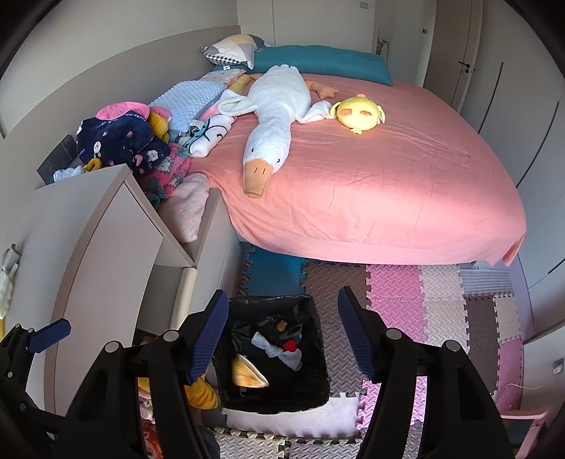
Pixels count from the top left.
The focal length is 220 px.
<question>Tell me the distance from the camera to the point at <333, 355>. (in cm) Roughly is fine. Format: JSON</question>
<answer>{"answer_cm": 73}</answer>
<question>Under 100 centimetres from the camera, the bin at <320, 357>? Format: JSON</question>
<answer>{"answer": true}</answer>
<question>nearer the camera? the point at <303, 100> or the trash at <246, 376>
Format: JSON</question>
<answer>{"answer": "trash at <246, 376>"}</answer>
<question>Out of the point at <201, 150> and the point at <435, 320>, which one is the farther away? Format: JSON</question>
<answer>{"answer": "point at <435, 320>"}</answer>
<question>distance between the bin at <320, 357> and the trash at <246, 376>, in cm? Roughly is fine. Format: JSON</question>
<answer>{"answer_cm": 27}</answer>
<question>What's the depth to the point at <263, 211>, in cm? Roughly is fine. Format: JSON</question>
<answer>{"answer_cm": 71}</answer>
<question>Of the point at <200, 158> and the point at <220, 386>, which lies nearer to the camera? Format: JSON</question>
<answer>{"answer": "point at <220, 386>"}</answer>
